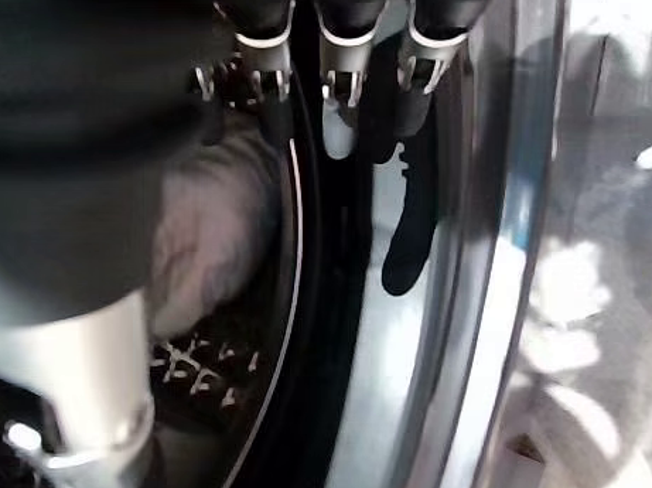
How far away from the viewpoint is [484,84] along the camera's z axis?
6.69 inches

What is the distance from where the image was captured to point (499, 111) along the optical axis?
173mm

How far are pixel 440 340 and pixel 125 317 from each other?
0.141 metres

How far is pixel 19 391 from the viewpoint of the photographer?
6.8 centimetres

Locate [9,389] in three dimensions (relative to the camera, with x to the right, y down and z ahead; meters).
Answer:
(-0.052, 0.024, 0.068)

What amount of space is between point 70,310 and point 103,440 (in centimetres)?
2.9

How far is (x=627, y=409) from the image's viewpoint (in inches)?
23.97

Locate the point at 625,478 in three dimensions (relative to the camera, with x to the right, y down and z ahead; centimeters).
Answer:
(39.0, 30.8, 62.3)

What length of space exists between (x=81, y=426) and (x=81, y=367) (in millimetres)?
14

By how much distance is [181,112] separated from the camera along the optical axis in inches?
2.31

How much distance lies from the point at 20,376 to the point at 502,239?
0.164 m

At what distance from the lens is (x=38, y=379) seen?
68mm

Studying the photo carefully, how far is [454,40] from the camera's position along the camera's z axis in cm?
11.7

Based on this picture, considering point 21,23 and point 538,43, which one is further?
point 538,43

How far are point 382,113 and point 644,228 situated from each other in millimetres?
531

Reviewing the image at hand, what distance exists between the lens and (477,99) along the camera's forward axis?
0.171 meters

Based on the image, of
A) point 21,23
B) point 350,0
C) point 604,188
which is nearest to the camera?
point 21,23

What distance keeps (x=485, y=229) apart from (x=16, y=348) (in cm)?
15.9

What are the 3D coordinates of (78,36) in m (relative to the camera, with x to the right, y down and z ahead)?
(-0.026, -0.022, 0.045)

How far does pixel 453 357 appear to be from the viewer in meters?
0.184

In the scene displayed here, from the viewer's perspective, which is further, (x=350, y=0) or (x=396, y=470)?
(x=396, y=470)

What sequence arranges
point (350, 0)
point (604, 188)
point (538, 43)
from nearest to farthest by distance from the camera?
point (350, 0)
point (538, 43)
point (604, 188)
